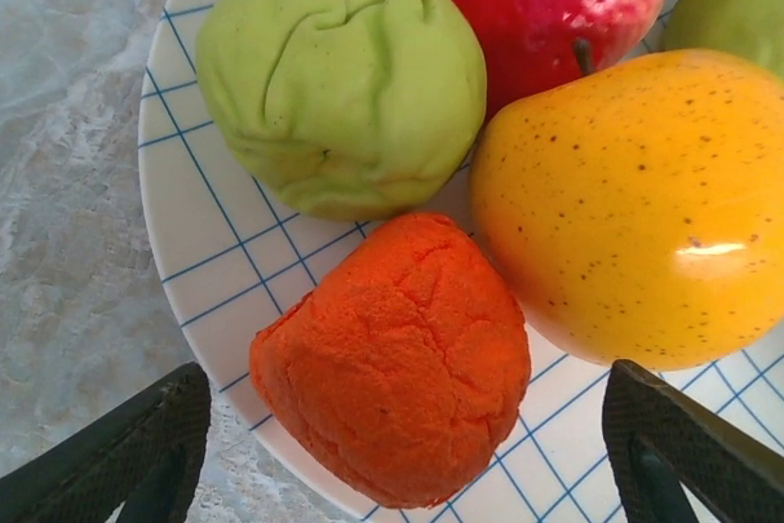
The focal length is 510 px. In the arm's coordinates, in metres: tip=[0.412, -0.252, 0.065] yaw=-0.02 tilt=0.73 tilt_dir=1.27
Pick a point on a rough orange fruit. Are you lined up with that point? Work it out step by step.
Rough orange fruit: at (395, 355)
Spot straight below the gripper: (407, 389)
Gap right in the picture ≈ -0.004 m
Gap up in the picture ≈ 0.006 m
Picture right, in the arm's axes = (cos(yaw), sin(yaw)) = (cos(-0.02), sin(-0.02)) = (1.000, -0.020)
Picture up, in the arm's axes = (-sin(yaw), cos(yaw)) = (0.020, 1.000)
Move = gap right * picture right + gap up * picture up = -0.004 * (1.000, -0.020) + 0.006 * (0.020, 1.000) = (-0.004, 0.006) m
Target = tip + move = (0.412, -0.252) + (-0.004, 0.006) = (0.408, -0.246) m
Length of the move = sqrt((-0.004)^2 + 0.006^2) = 0.007 m
Lined up (within 0.02 m)? 0.007 < 0.02, so yes
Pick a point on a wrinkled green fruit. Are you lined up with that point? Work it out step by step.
Wrinkled green fruit: at (337, 71)
Spot straight below the gripper: (407, 389)
Gap right in the picture ≈ -0.015 m
Gap up in the picture ≈ 0.060 m
Picture right, in the arm's axes = (cos(yaw), sin(yaw)) = (cos(-0.02), sin(-0.02)) = (1.000, -0.020)
Picture up, in the arm's axes = (-sin(yaw), cos(yaw)) = (0.020, 1.000)
Move = gap right * picture right + gap up * picture up = -0.015 * (1.000, -0.020) + 0.060 * (0.020, 1.000) = (-0.014, 0.060) m
Target = tip + move = (0.412, -0.252) + (-0.014, 0.060) = (0.398, -0.192) m
Length of the move = sqrt((-0.014)^2 + 0.060^2) = 0.062 m
Lined up (within 0.02 m)? 0.062 >= 0.02, so no
